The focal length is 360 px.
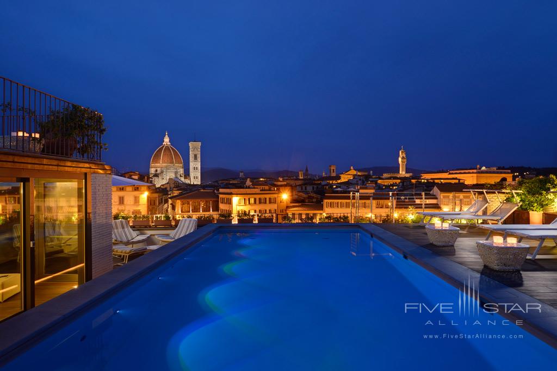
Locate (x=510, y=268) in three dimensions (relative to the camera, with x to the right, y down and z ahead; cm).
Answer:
(310, 111, 482)

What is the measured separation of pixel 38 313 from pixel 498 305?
4.42 m

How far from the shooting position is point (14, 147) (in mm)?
5223

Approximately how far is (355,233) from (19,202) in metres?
8.33

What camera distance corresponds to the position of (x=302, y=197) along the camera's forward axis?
2584 inches

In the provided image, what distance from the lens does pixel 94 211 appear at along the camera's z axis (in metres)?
6.23

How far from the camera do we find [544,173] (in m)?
60.6

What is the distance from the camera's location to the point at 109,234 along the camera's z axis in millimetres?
6672

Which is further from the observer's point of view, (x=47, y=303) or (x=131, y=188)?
(x=131, y=188)

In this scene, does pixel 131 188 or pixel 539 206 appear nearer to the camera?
pixel 539 206

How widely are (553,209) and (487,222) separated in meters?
2.23

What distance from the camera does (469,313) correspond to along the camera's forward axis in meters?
4.12

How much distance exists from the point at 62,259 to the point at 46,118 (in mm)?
2258

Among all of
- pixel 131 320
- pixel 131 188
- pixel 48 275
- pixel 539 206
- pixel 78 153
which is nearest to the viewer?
pixel 131 320

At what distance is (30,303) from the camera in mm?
4547

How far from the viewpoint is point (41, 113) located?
5.69 m

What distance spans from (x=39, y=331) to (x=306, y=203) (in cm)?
5341

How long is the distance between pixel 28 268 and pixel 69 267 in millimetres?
1296

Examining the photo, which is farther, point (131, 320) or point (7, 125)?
point (7, 125)

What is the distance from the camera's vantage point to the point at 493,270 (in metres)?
4.94

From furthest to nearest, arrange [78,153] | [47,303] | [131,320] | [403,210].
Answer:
1. [403,210]
2. [78,153]
3. [131,320]
4. [47,303]

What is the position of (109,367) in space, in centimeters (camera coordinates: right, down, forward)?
(-159, 171, 338)

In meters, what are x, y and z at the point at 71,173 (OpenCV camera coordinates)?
(-3.26, -0.19, 5.68)
